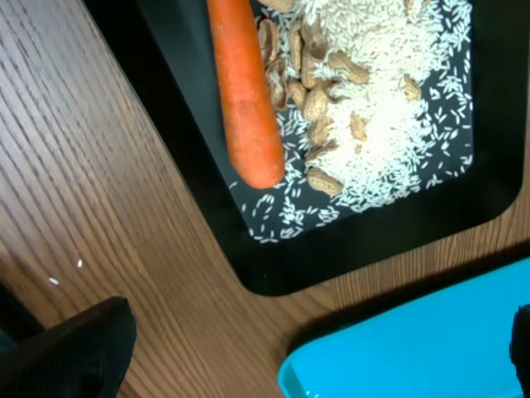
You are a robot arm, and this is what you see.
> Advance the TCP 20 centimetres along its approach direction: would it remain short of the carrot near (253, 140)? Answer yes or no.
no
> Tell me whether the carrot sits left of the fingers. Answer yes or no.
yes
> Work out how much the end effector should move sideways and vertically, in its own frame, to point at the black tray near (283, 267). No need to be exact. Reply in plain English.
You'd move 3 centimetres to the left and 10 centimetres down.
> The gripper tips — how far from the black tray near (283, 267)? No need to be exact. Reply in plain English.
Estimated at 18 centimetres.
